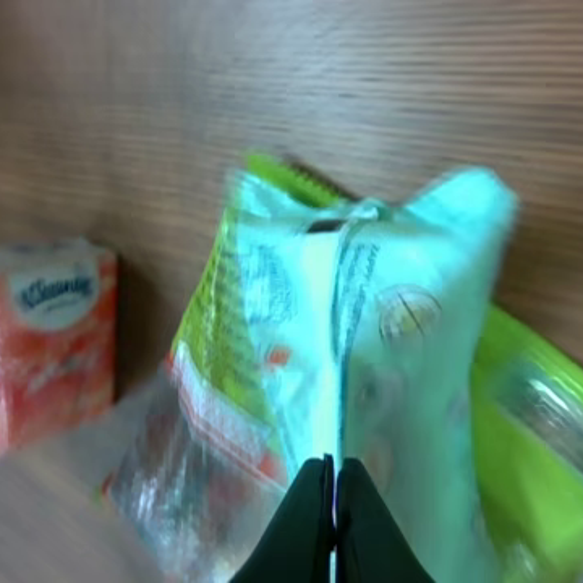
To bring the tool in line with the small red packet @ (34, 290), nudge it left.
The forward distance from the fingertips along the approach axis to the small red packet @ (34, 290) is 9 cm.
